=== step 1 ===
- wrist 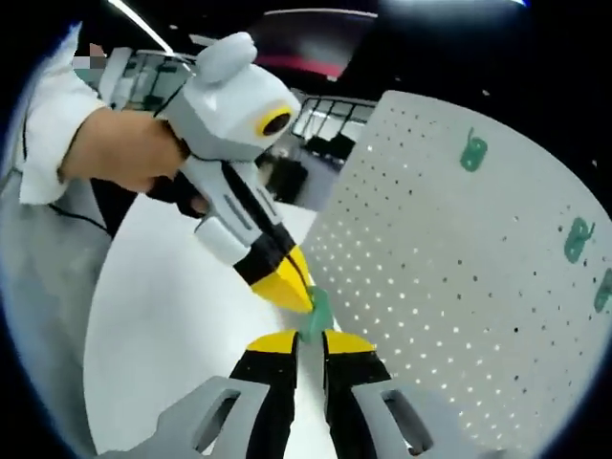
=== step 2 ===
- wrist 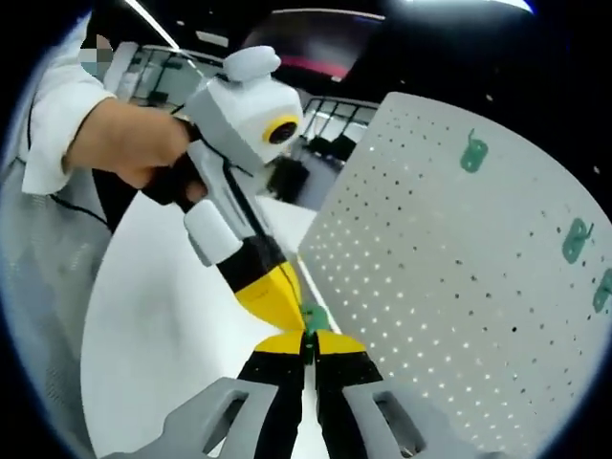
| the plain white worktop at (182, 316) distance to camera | 0.196 m |
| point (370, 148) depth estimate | 0.295 m |
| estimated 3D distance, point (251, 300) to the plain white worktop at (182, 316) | 0.162 m |
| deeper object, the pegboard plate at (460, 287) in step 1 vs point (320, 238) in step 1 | point (320, 238) in step 1 |
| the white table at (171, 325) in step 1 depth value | 0.179 m |
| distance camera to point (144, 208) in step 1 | 0.300 m |
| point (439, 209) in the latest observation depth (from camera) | 0.198 m |
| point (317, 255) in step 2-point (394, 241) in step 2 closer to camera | point (394, 241) in step 2 |
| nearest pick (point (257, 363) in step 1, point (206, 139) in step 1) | point (257, 363) in step 1 |
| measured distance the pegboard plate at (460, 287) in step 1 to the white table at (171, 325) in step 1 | 0.323 m |
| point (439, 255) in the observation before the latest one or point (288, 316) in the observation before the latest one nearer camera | point (439, 255) in the observation before the latest one |
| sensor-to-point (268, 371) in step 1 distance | 0.062 m |
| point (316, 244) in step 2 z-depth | 0.370 m |
